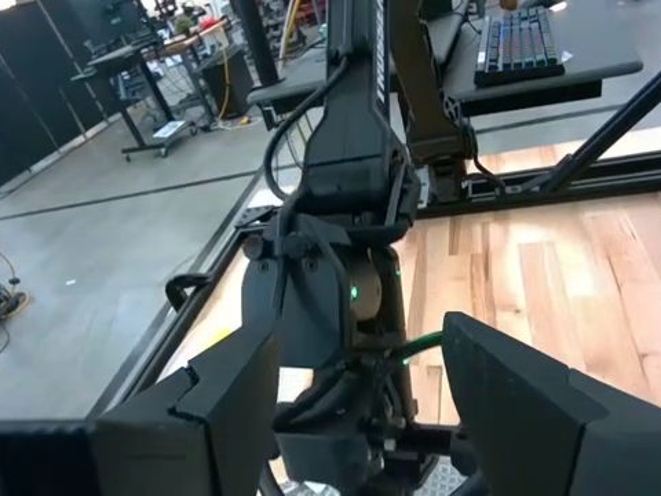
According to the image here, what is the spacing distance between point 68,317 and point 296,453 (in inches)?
100.81

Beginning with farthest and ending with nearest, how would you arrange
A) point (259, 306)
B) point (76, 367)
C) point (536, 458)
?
point (76, 367), point (259, 306), point (536, 458)

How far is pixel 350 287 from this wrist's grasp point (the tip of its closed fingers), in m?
0.109

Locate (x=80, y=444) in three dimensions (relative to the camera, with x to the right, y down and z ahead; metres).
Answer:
(-0.020, 0.016, 0.035)

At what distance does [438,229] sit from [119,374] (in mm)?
1725

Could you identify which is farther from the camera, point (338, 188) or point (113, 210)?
point (113, 210)

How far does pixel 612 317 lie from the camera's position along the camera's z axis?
449 mm

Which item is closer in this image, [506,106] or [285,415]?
[285,415]

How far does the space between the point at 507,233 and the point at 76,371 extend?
2.049 meters

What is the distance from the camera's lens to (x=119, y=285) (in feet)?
8.133

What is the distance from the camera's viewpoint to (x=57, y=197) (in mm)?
4102

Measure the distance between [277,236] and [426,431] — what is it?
0.517 feet

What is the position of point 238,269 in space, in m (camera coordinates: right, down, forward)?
(-0.149, 0.035, 0.723)

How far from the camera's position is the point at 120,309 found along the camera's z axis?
2.291 meters

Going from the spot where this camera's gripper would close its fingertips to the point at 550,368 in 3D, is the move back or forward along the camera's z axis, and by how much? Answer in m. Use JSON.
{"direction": "back", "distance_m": 0.035}

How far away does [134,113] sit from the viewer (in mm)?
4892

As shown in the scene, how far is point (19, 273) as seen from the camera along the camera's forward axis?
299.6 centimetres

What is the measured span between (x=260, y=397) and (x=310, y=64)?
3.499 ft

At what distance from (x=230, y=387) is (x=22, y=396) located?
2418 mm

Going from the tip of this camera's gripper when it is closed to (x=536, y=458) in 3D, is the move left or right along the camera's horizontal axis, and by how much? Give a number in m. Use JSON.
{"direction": "right", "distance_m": 0.023}

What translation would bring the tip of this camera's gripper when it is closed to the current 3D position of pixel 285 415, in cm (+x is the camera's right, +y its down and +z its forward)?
(-3.2, 7.0, 12.9)

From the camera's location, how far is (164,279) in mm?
2405

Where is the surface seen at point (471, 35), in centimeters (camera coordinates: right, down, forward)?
(35.8, -54.1, 113.9)

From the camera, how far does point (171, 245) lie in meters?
2.680

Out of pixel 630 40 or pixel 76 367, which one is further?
pixel 76 367

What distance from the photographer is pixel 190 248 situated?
2.591 metres

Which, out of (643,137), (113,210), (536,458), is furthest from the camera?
(113,210)
